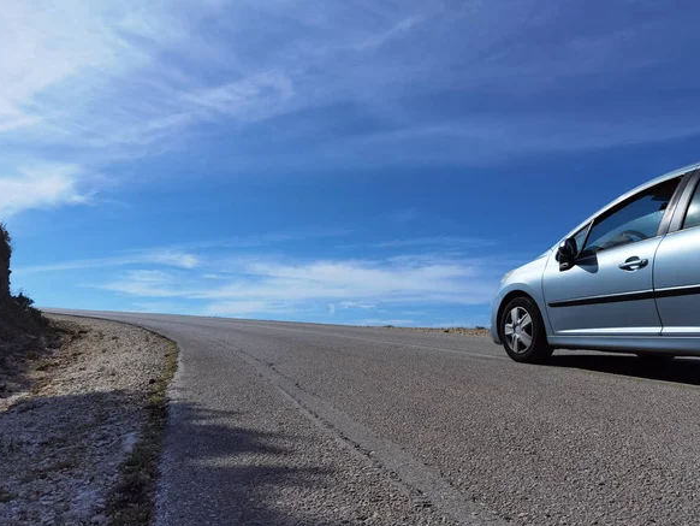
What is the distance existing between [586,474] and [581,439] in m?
0.64

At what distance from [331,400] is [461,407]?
109 centimetres

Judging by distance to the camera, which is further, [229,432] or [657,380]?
[657,380]

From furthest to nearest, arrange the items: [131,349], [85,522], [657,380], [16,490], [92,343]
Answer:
1. [92,343]
2. [131,349]
3. [657,380]
4. [16,490]
5. [85,522]

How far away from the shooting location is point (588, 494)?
273 cm

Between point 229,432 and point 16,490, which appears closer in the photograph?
point 16,490

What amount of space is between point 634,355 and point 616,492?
516cm

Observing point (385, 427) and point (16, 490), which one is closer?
point (16, 490)

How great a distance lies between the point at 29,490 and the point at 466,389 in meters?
3.49

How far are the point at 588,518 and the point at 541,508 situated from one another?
190mm

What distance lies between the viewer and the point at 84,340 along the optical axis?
13.1 m

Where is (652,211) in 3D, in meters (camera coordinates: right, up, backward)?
(2.83, 0.48, -5.54)

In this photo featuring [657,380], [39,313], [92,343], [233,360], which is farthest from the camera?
[39,313]

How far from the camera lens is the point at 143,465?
3.26 m

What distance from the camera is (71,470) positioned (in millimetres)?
3238

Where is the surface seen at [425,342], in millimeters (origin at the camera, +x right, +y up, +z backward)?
(1295, -1370, -10194)

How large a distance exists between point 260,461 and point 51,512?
1.06 m

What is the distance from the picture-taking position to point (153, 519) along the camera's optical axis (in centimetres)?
253

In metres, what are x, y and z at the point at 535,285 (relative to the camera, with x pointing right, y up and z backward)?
(2.08, -0.26, -6.61)

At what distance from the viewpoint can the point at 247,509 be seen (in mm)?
2623

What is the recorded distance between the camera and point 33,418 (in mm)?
4756

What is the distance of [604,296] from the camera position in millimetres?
5717

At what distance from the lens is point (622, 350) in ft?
18.5
